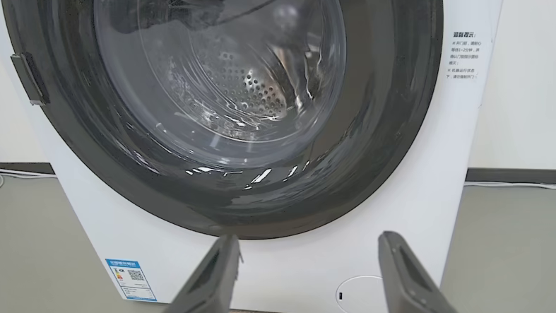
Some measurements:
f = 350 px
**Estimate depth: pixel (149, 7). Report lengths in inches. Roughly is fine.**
19 in.

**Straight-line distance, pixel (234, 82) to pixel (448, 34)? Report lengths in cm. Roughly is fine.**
27 cm.

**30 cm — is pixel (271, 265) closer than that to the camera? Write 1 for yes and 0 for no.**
0

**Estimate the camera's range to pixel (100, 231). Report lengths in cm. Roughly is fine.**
64 cm.

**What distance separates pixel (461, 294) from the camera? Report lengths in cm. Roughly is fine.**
67 cm.

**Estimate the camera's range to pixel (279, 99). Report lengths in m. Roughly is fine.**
0.50 m.

